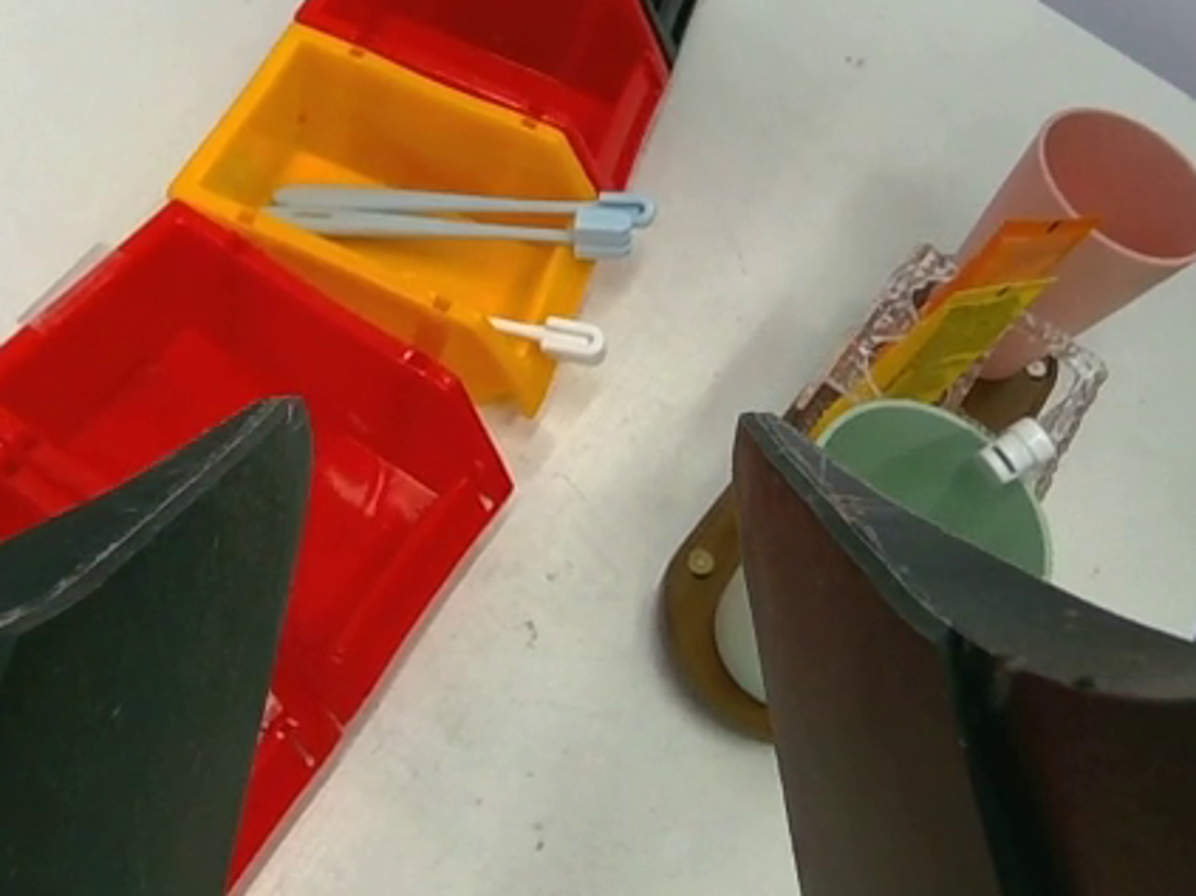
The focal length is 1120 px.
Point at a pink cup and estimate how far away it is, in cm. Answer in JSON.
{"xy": [1104, 165], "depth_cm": 52.5}
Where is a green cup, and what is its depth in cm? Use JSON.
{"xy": [909, 448], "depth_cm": 40.1}
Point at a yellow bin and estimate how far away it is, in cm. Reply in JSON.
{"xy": [329, 114], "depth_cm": 55.5}
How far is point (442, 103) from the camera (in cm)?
52.4
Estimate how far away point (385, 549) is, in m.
0.473
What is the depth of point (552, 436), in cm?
52.6
